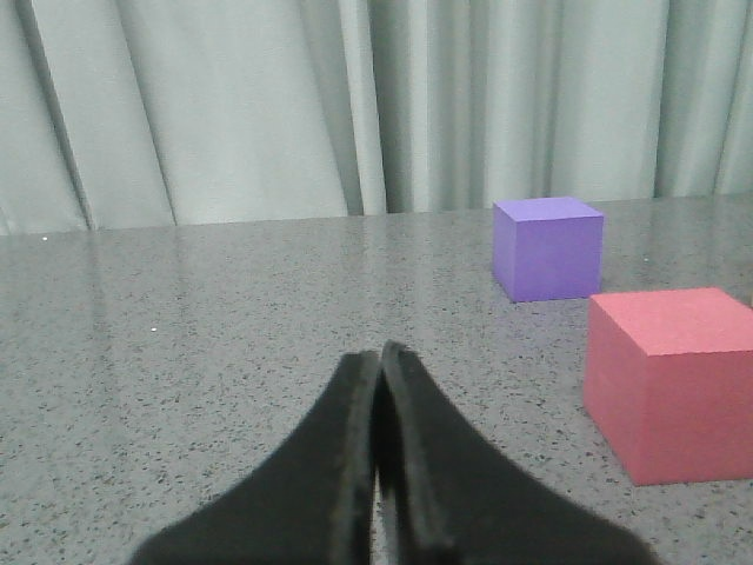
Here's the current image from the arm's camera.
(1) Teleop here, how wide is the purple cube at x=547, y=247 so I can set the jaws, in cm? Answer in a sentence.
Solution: The true width of the purple cube at x=547, y=247 is 8.1 centimeters.
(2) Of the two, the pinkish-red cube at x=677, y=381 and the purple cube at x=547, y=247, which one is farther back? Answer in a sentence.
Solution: Of the pinkish-red cube at x=677, y=381 and the purple cube at x=547, y=247, the more distant from the viewpoint is the purple cube.
